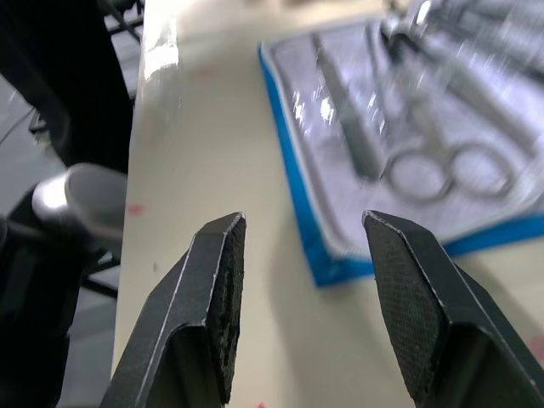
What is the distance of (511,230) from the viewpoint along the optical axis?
0.109 meters

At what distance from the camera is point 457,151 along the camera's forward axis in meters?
0.133

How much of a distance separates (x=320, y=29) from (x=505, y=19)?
0.336 ft

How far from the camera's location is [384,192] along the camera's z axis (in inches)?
4.96

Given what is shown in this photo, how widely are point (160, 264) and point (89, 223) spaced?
9.26 inches

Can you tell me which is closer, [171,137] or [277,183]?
[277,183]

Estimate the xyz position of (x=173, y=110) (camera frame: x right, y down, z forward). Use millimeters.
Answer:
(-57, -53, 196)

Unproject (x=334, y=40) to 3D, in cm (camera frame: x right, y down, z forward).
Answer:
(3.8, -9.8, 20.3)

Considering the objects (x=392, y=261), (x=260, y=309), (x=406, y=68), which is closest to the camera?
(x=392, y=261)

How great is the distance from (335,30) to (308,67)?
45 mm

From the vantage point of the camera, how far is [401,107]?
0.153m

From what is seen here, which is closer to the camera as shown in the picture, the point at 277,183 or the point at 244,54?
the point at 277,183

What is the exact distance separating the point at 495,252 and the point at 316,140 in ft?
0.264

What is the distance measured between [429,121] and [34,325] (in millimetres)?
290

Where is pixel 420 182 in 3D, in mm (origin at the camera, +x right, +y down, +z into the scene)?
(57, -7, 127)

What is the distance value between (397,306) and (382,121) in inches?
3.88

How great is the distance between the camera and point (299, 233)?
0.123 metres

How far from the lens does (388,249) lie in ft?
0.261

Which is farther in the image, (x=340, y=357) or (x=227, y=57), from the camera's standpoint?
(x=227, y=57)

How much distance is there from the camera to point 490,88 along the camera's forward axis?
0.149 meters

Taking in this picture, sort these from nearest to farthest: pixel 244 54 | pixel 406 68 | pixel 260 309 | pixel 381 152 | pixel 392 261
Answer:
pixel 392 261 < pixel 260 309 < pixel 381 152 < pixel 406 68 < pixel 244 54

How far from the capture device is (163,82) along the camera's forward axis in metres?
0.220

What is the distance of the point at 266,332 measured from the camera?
0.105 m
